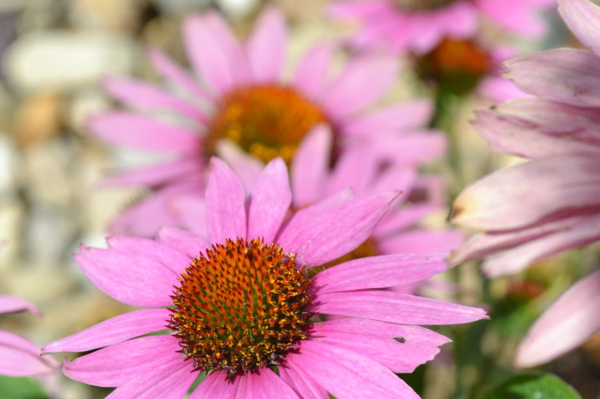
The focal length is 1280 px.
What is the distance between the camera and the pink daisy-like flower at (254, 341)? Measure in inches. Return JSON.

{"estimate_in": 10.3}

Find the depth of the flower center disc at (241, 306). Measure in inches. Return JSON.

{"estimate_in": 10.4}

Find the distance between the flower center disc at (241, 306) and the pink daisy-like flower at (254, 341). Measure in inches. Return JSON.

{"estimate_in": 0.3}

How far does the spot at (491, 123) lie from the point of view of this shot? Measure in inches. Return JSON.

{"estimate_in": 9.7}

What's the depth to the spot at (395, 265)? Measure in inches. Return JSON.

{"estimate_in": 10.1}

